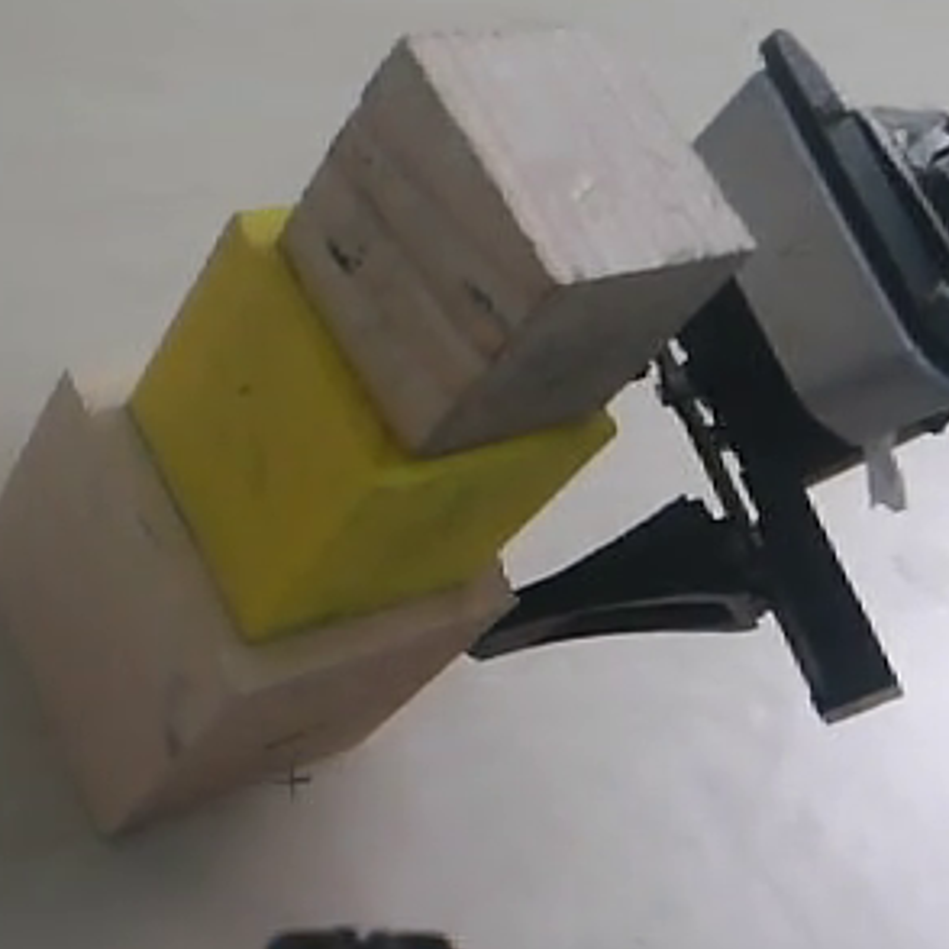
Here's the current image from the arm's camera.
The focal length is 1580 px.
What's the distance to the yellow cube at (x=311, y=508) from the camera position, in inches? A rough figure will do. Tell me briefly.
Roughly 11 inches from the viewpoint.
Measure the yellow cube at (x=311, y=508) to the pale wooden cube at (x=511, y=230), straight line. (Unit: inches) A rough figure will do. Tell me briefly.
Roughly 3 inches.
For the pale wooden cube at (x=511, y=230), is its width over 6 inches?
no
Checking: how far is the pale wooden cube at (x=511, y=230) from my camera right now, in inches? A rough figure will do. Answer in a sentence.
That's 10 inches.
